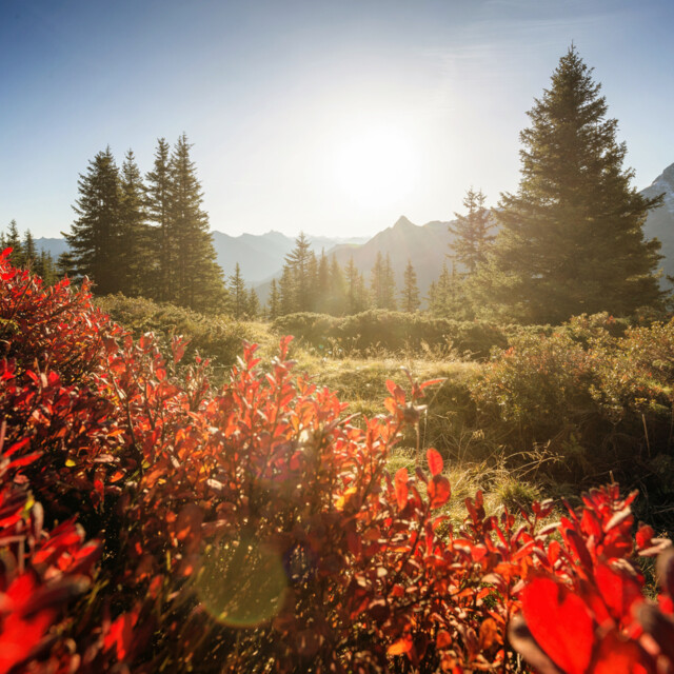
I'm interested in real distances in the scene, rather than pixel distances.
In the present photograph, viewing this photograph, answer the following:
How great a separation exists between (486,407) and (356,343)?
6.25 metres

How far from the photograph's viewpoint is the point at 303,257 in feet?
147

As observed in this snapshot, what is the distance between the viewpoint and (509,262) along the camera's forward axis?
557 inches

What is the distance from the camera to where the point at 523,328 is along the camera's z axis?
10.7m

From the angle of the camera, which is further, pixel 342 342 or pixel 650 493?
pixel 342 342

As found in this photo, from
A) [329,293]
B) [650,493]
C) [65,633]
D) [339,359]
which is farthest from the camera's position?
[329,293]

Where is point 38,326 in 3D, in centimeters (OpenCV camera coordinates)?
(-199, -7, 219)

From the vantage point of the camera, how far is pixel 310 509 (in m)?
1.10

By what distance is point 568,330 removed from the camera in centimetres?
815

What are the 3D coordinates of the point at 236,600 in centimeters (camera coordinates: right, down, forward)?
(-33, 86, 107)

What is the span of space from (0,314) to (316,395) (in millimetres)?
2351

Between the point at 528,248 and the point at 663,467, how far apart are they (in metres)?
12.3

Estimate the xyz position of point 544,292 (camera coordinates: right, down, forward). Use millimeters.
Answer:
(8005, -1723, 12625)

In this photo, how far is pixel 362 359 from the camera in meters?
9.14

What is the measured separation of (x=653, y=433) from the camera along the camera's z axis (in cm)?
381

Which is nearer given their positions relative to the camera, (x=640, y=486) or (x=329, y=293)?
(x=640, y=486)

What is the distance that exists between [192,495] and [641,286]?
15848 millimetres

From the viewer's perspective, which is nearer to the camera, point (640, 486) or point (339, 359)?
point (640, 486)

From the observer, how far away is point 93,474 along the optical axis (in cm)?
137

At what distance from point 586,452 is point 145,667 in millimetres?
4702

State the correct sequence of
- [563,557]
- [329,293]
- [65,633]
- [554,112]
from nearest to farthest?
[65,633]
[563,557]
[554,112]
[329,293]

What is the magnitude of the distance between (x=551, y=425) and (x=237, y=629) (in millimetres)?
4572

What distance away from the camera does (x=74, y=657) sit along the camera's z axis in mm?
516
